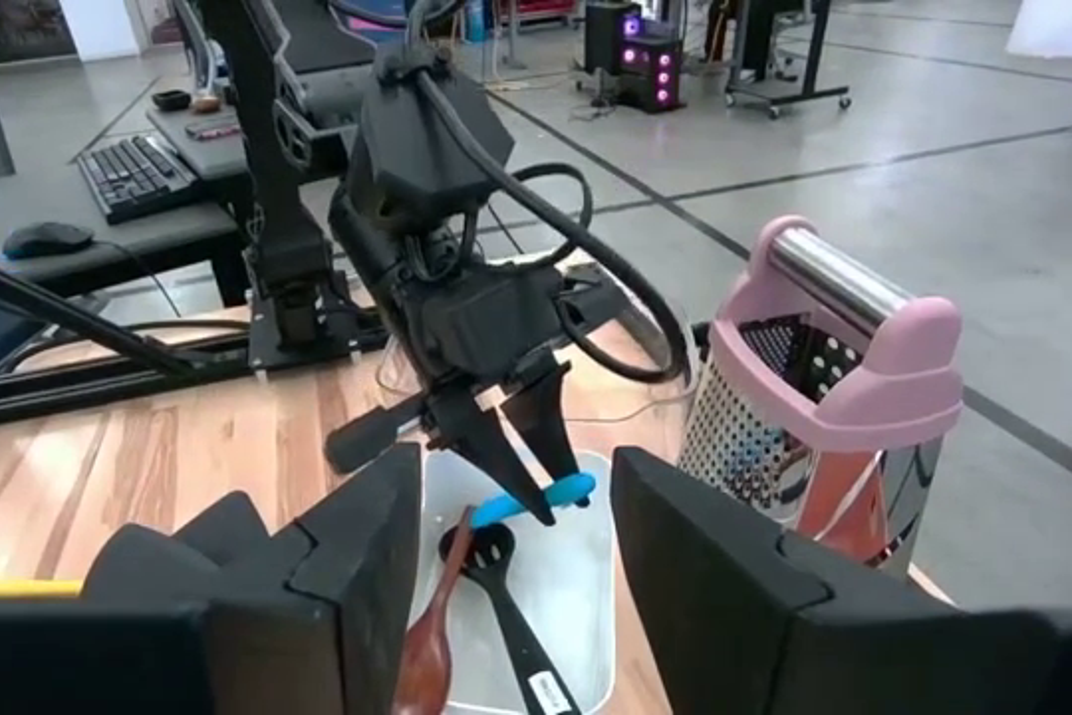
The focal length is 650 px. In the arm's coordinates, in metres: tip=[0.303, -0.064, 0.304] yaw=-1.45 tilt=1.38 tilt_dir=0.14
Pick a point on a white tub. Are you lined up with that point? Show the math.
White tub: at (586, 596)
Where the gripper would land if lowered vertically: below the image
Offset right in the image: about 0.055 m
Offset up in the image: about 0.215 m
Image right, in the arm's axes = (cos(yaw), sin(yaw)) = (cos(-1.45), sin(-1.45)) = (0.121, -0.993)
Image up, in the arm's axes = (-sin(yaw), cos(yaw)) = (0.993, 0.121)
Move = offset right * image right + offset up * image up = 0.055 * (0.121, -0.993) + 0.215 * (0.993, 0.121) = (0.220, -0.029) m
Target = tip + move = (0.303, -0.064) + (0.220, -0.029) = (0.523, -0.093) m
Distance to move = sqrt(0.220^2 + (-0.029)^2) = 0.222 m
Lined up (within 0.02 m)? 0.222 >= 0.02, so no
